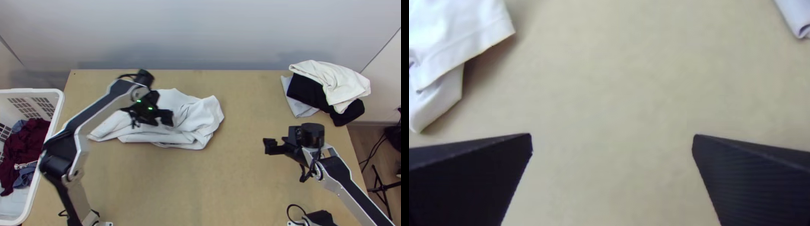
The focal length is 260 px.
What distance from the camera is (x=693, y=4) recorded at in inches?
9.55

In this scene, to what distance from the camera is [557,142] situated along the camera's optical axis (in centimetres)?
21.9

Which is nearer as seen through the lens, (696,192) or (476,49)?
(696,192)

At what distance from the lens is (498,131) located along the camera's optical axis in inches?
9.36

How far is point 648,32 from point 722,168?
7.23 inches

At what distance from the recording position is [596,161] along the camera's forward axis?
0.205 metres

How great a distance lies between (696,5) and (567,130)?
177mm

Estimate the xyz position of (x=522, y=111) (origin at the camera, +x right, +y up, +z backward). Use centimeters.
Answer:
(-8.2, 0.0, -24.0)

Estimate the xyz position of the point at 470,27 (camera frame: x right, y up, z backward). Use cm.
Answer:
(-15.9, 9.1, -25.4)

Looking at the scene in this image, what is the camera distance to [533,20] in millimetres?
289

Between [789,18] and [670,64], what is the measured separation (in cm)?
13.1

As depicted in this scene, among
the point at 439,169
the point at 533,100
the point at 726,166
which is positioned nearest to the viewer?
the point at 439,169

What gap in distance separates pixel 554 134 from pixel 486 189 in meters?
0.152

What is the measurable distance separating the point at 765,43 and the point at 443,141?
13.70 inches

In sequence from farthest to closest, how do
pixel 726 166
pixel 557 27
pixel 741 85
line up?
pixel 557 27, pixel 741 85, pixel 726 166

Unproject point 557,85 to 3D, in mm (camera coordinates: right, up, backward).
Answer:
(-50, 26, -243)

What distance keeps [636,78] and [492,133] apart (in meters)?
0.147

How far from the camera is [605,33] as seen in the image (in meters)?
0.254

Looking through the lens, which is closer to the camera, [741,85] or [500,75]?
[741,85]

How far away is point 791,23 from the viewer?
7.68 inches

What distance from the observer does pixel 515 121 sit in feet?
0.779

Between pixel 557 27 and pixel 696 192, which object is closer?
pixel 696 192

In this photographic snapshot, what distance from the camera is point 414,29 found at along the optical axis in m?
0.240
